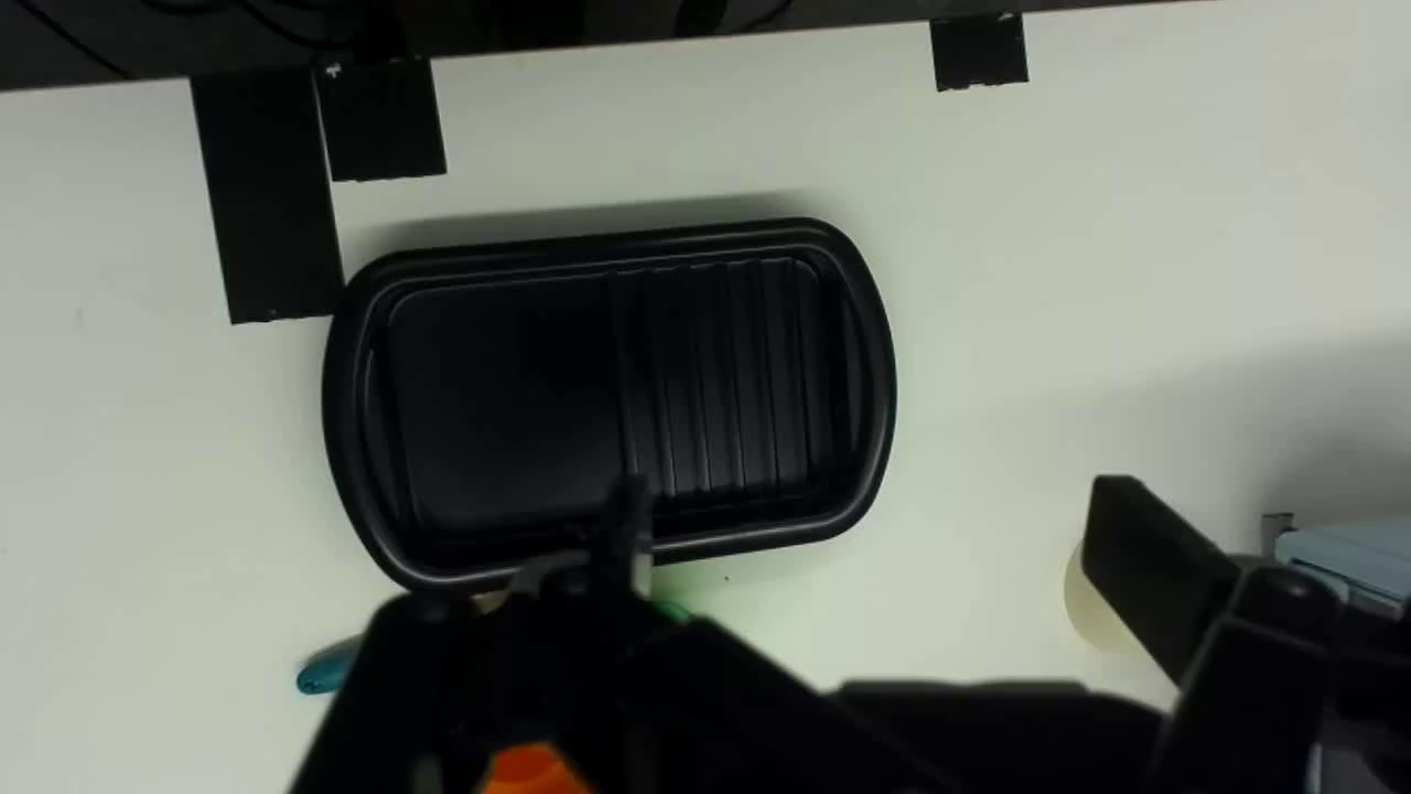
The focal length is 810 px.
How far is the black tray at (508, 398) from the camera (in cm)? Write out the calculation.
True size ≈ 26.3 cm
Opposite edges: (323, 431), (895, 383)
Size in pixels = √((895 - 323)² + (431 - 383)²) = 574 px
Distance from the camera = focal length · true size / size in pixels = 810 · 26.3 / 574 = 37.1 cm
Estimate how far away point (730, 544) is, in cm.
39.1
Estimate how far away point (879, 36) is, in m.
0.39
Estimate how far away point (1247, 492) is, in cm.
46.1
